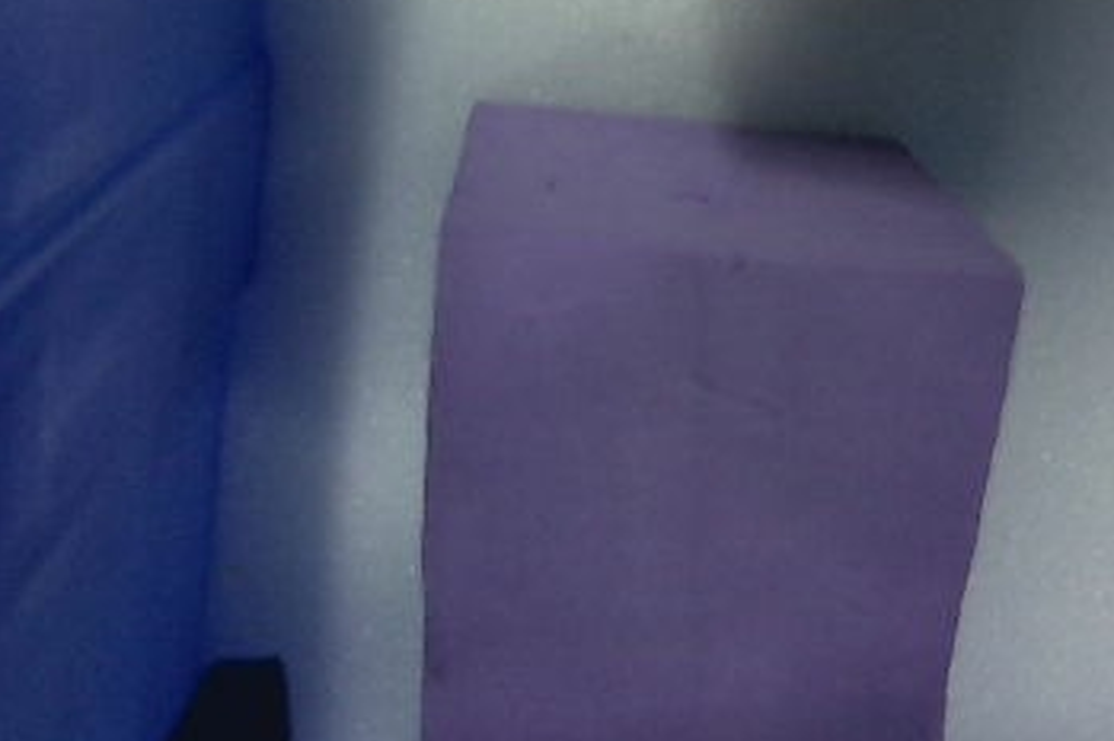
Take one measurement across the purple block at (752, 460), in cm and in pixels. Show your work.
True size: about 5.7 cm
Edges: (430, 435), (983, 478)
Size in pixels = sqrt((983 - 430)^2 + (478 - 435)^2) = 555 px
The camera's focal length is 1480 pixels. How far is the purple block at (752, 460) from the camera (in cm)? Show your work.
Depth = focal length * true size / size in pixels = 1480 * 5.7 / 555 = 15.2 cm
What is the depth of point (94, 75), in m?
0.138
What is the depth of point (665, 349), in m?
0.147
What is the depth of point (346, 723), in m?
0.222
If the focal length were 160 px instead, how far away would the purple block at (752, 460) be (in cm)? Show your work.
Depth = focal length * true size / size in pixels = 160 * 5.7 / 555 = 1.6 cm
